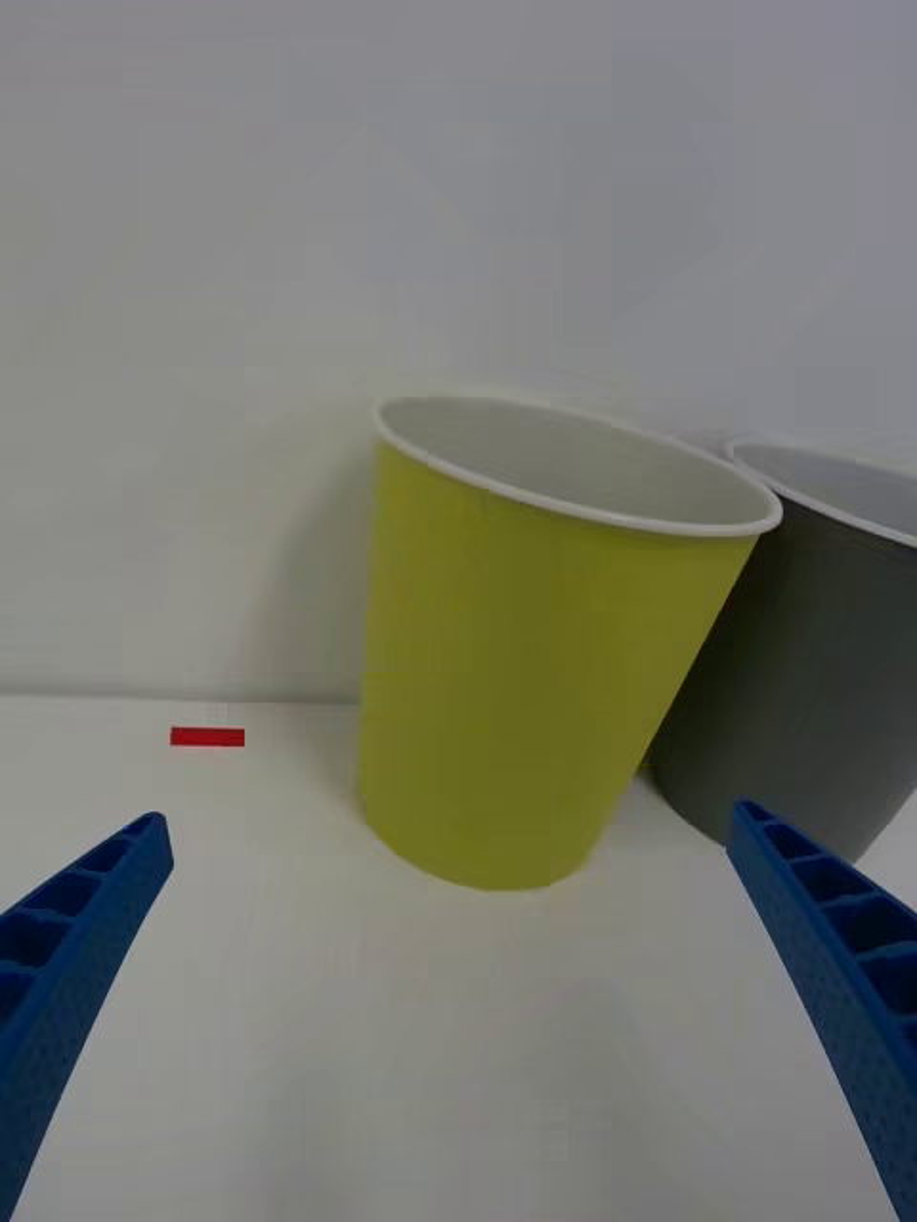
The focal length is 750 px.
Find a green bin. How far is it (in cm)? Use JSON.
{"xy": [516, 669], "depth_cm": 34.4}
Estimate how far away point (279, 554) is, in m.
0.47
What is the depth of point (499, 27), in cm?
36.9
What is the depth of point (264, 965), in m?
0.35
